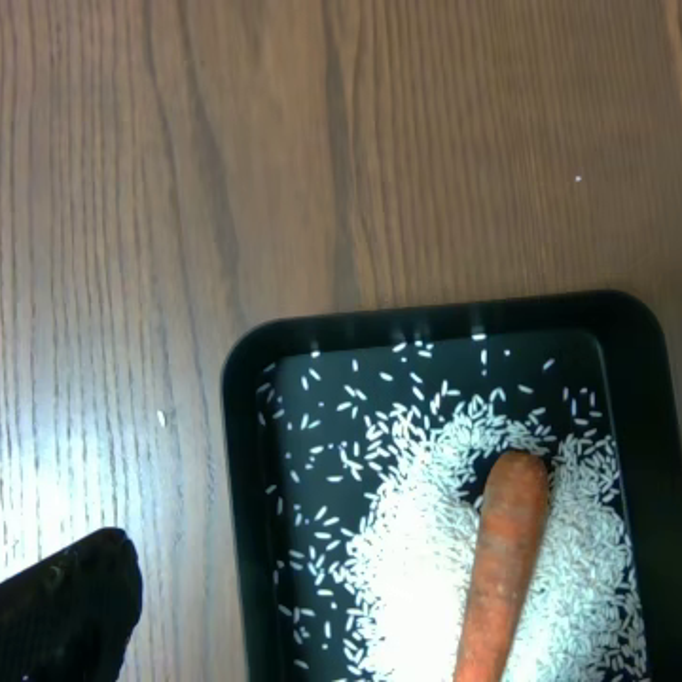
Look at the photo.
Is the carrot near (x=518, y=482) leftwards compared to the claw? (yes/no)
No.
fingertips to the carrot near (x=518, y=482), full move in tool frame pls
Right 43 mm, down 98 mm and forward 140 mm.
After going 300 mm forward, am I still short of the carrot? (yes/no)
No.
